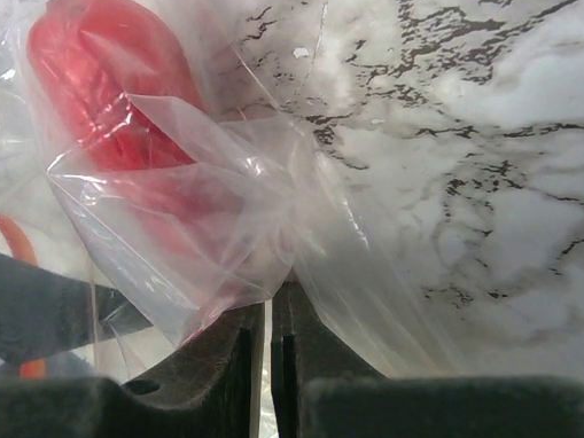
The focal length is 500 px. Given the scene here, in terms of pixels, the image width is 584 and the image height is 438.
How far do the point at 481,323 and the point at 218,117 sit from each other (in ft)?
0.261

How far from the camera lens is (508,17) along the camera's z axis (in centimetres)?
7.2

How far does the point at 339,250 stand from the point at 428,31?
0.060 m

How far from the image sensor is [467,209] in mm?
95

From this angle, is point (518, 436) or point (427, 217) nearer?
point (518, 436)

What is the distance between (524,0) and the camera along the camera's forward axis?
7.0 cm

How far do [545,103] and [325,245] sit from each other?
6.6 centimetres

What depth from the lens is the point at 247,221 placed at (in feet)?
0.422

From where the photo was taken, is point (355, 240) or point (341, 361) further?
point (355, 240)

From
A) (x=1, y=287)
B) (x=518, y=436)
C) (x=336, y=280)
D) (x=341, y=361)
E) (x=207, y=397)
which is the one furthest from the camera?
(x=1, y=287)

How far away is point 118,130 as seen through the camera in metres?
0.119

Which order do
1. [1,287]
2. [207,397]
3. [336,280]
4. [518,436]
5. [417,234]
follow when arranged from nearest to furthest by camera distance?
[518,436] < [207,397] < [417,234] < [336,280] < [1,287]

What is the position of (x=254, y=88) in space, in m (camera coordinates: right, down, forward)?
(-0.009, -0.030, 0.114)

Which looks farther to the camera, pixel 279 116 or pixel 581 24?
pixel 279 116

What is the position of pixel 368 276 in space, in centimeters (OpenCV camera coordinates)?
(1.9, 1.5, 12.5)

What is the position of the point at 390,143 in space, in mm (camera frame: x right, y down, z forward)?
(19, -15, 98)

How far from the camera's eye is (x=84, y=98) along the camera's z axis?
117 mm

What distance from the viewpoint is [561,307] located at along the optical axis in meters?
0.094

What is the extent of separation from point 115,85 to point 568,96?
9.3 cm

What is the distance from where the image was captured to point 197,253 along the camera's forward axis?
0.129m

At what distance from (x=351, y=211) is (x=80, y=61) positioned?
0.071 m

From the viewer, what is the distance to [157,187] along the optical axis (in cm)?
12.4
